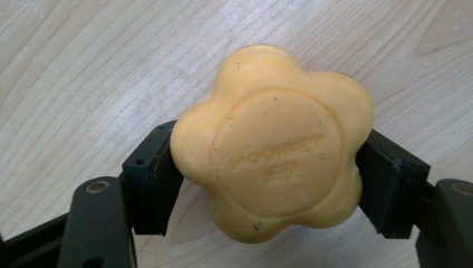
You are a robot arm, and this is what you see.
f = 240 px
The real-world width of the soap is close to 5.9cm.
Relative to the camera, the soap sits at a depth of 6.2cm.
